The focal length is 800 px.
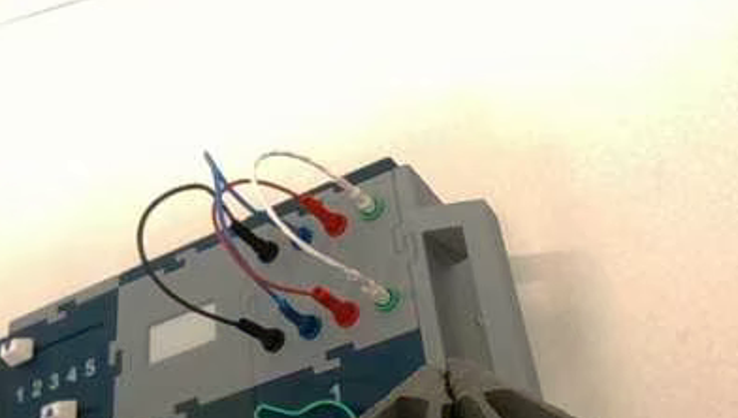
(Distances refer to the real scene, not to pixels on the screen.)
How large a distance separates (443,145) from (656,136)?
142mm

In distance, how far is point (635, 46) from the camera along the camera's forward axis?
20.25 inches

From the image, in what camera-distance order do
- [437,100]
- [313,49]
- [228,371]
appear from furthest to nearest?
[313,49]
[437,100]
[228,371]

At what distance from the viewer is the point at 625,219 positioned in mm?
459

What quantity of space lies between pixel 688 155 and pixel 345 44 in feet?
0.974

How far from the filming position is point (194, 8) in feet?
2.571

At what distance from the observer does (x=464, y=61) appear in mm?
580

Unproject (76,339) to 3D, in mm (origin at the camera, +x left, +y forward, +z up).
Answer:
(185, 509, -84)

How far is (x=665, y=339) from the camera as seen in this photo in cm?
41.5

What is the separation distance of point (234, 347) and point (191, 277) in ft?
0.209

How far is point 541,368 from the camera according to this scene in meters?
0.441

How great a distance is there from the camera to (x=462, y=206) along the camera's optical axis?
16.17 inches

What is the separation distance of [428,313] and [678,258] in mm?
149

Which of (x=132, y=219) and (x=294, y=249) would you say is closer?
(x=294, y=249)

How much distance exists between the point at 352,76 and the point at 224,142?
122mm

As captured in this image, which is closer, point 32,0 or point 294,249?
point 294,249

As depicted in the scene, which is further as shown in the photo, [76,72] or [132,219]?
[76,72]

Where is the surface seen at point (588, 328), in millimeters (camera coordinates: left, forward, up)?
(-122, 439, -67)

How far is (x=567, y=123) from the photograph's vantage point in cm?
51.1

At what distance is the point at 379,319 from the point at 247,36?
0.393 m

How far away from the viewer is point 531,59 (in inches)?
21.69

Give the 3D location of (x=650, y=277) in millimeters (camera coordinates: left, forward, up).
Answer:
(-156, 436, -38)

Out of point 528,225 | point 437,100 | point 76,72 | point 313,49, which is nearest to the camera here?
point 528,225
